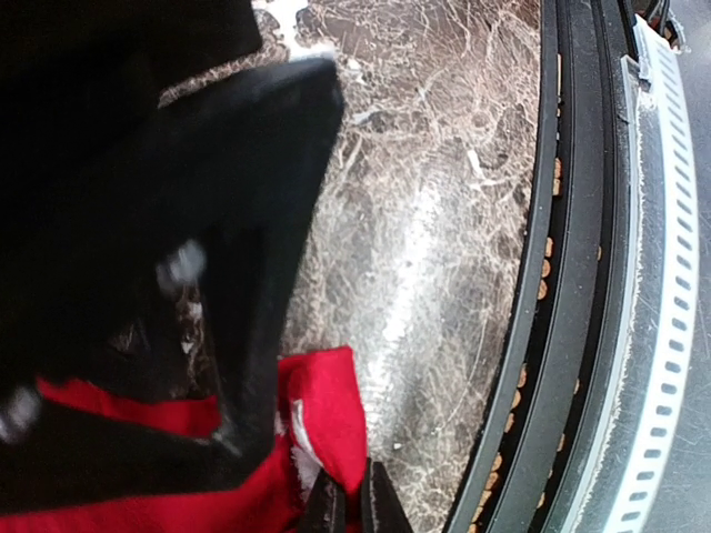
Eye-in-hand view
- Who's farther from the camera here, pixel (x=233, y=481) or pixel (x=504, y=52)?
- pixel (x=504, y=52)
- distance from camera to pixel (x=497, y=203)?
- 12.9 cm
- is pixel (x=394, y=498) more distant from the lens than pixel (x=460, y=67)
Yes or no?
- no
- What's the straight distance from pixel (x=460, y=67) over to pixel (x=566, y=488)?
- 17.7 cm
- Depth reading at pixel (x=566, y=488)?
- 12.1 cm
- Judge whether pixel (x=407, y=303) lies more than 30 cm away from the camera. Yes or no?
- no
